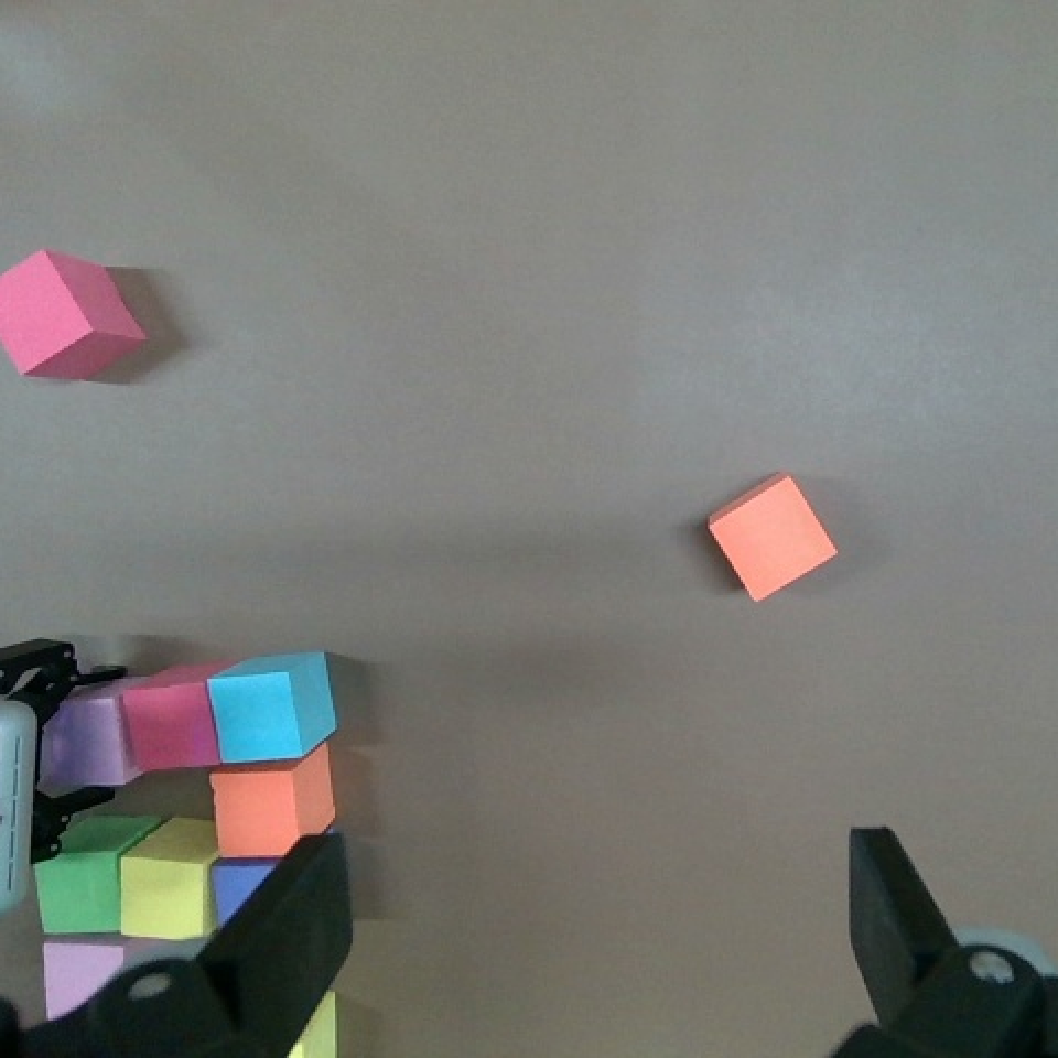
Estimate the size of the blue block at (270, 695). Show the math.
Real span ~ 7.3 cm
Edge pixels: (264, 657), (282, 758)
Span in pixels = sqrt((282 - 264)**2 + (758 - 657)**2) = 103 px
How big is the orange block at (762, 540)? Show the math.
Real span ~ 6.2 cm
Edge pixels: (729, 561), (812, 510)
Span in pixels = sqrt((812 - 729)**2 + (561 - 510)**2) = 97 px
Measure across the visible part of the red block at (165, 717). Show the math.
Real span ~ 6.0 cm
Edge pixels: (127, 721), (212, 714)
Span in pixels = sqrt((212 - 127)**2 + (721 - 714)**2) = 85 px
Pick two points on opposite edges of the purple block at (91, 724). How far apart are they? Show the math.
Real span ~ 6.5 cm
Edge pixels: (91, 686), (91, 783)
Span in pixels = 783 - 686 = 97 px
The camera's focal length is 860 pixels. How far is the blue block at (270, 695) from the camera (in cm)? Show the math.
Depth = focal length * real span / span in pixels = 860 * 7.3 / 103 = 61.0 cm
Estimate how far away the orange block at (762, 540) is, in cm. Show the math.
Depth = focal length * real span / span in pixels = 860 * 6.2 / 97 = 55.0 cm
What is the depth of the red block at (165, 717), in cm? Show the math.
Depth = focal length * real span / span in pixels = 860 * 6.0 / 85 = 60.7 cm
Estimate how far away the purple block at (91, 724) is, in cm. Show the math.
Depth = focal length * real span / span in pixels = 860 * 6.5 / 97 = 57.6 cm
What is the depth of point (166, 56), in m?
0.59
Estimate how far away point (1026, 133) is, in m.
0.57
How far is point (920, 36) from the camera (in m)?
0.57
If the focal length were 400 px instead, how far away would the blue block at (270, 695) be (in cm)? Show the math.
Depth = focal length * real span / span in pixels = 400 * 7.3 / 103 = 28.3 cm
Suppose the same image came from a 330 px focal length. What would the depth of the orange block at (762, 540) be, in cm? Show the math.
Depth = focal length * real span / span in pixels = 330 * 6.2 / 97 = 21.1 cm
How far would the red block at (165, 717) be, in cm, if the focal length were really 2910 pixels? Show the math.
Depth = focal length * real span / span in pixels = 2910 * 6.0 / 85 = 205.4 cm
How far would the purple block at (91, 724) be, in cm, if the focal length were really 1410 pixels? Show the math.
Depth = focal length * real span / span in pixels = 1410 * 6.5 / 97 = 94.5 cm
